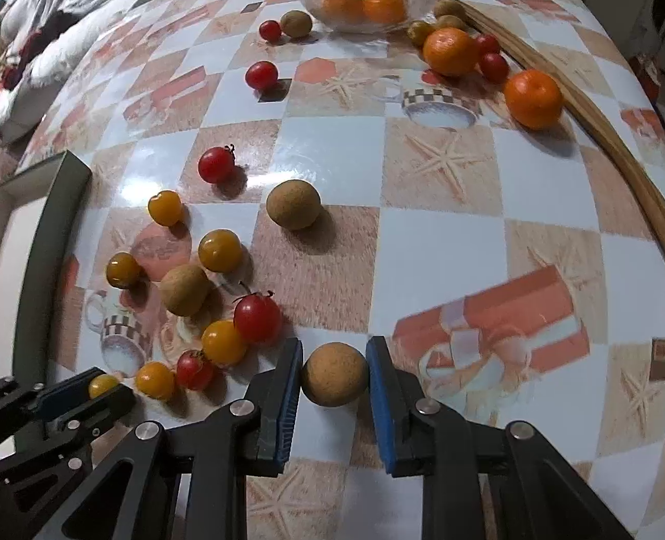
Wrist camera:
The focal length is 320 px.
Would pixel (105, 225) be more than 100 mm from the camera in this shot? yes
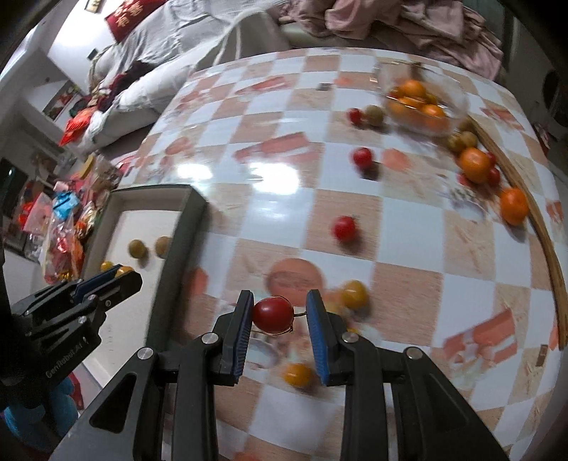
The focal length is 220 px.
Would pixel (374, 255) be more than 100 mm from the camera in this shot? yes
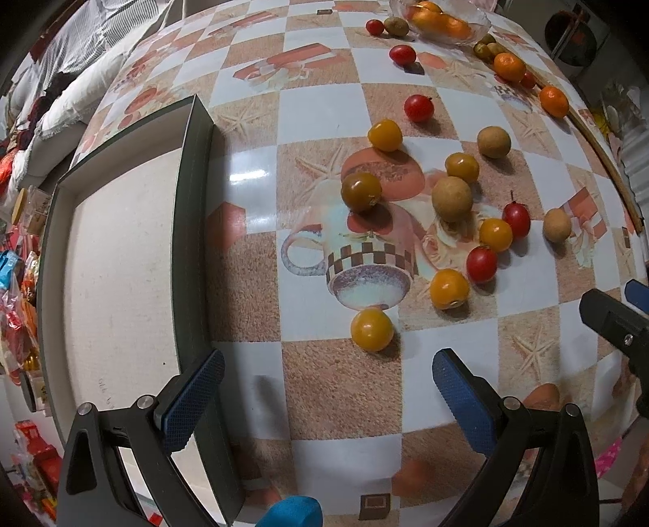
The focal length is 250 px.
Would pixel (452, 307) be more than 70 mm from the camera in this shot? yes
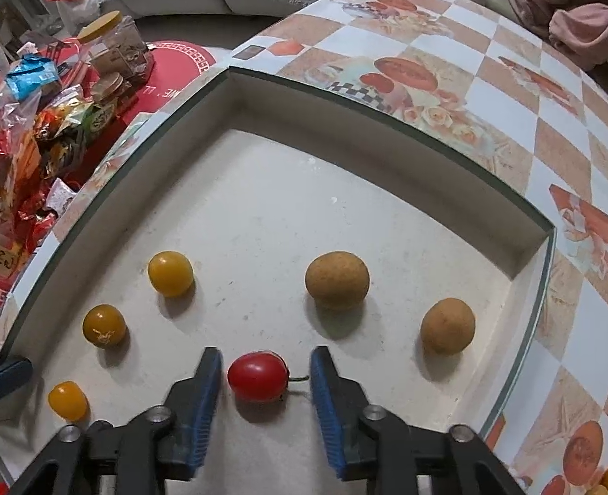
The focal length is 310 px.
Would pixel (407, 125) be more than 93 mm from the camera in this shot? yes
